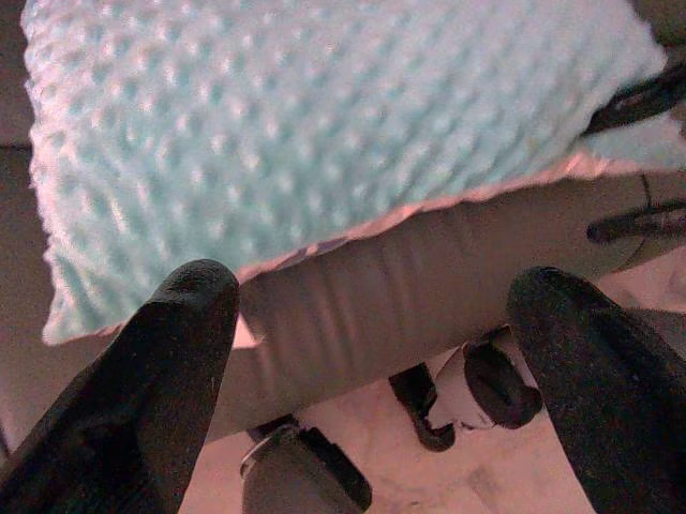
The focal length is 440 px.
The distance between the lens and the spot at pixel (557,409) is 8.5 cm.
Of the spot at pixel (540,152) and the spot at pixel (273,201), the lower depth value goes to the spot at pixel (273,201).
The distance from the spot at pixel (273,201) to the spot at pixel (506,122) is 12.9 cm.
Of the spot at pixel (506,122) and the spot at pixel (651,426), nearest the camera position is the spot at pixel (651,426).
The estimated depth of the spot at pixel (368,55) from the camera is 20.1 cm.
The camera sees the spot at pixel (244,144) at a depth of 18.3 cm.
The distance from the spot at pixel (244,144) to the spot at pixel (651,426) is 16.5 cm.
